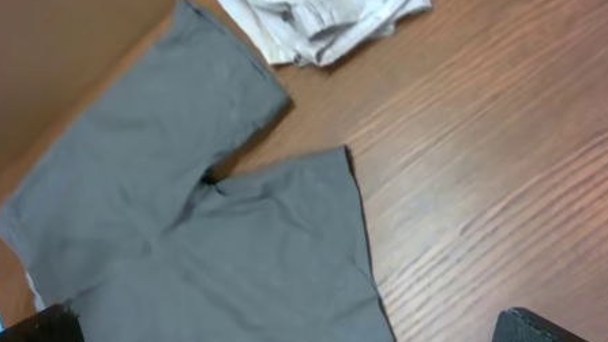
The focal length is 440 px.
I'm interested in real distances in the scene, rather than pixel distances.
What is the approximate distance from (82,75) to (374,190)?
1.768 ft

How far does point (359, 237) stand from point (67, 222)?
0.48 meters

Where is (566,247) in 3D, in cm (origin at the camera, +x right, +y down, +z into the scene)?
(24.7, 7.2, 42.3)

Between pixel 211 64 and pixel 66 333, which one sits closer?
pixel 66 333

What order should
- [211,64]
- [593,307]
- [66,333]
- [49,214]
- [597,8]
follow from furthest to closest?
1. [49,214]
2. [211,64]
3. [597,8]
4. [593,307]
5. [66,333]

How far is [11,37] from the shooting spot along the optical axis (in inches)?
24.14

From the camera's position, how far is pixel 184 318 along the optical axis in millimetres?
563

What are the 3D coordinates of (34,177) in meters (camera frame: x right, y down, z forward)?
(-0.472, 0.012, 0.752)

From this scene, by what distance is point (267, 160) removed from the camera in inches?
22.64

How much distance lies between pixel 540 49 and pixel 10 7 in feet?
2.19

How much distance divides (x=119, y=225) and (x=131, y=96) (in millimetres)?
212

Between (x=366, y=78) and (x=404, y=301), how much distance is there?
0.873ft

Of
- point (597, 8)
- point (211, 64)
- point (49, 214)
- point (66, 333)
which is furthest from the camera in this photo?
point (49, 214)

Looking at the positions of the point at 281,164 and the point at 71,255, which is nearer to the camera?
the point at 281,164

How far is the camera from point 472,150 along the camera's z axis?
479mm

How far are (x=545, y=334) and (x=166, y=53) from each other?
0.71m

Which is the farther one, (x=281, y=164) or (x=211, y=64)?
(x=211, y=64)

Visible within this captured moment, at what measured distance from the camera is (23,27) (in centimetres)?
61.3

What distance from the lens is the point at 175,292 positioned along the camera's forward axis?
1.900ft

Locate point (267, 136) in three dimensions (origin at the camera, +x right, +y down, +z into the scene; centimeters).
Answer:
(-4.8, -4.5, 58.4)

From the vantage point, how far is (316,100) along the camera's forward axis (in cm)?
56.9

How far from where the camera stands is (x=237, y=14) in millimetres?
630

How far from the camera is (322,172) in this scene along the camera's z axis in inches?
21.09
